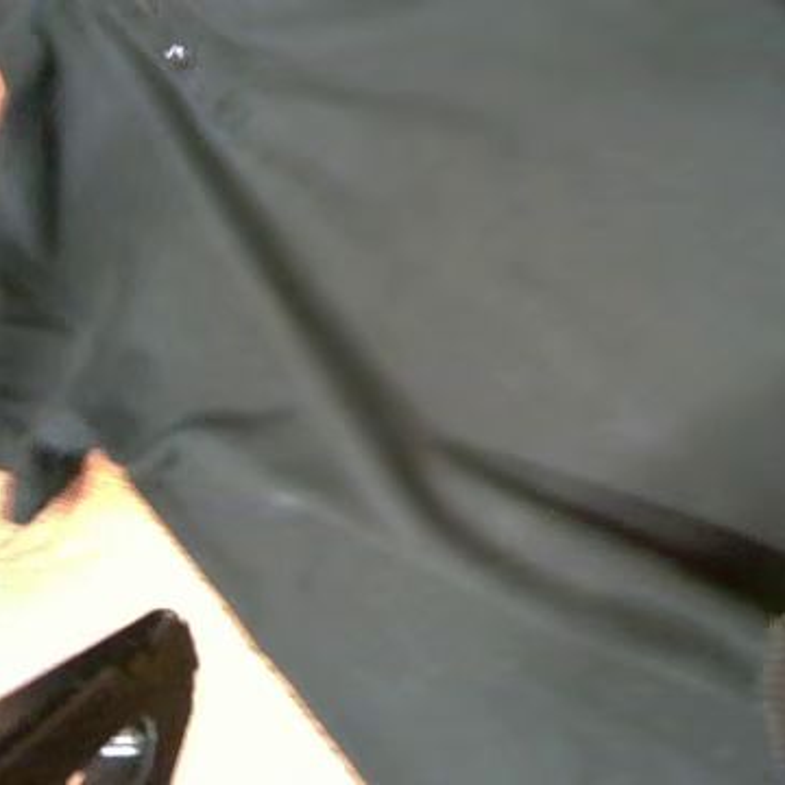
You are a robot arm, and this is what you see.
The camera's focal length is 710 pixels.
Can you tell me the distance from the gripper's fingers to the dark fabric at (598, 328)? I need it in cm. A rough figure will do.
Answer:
My estimate: 18 centimetres.
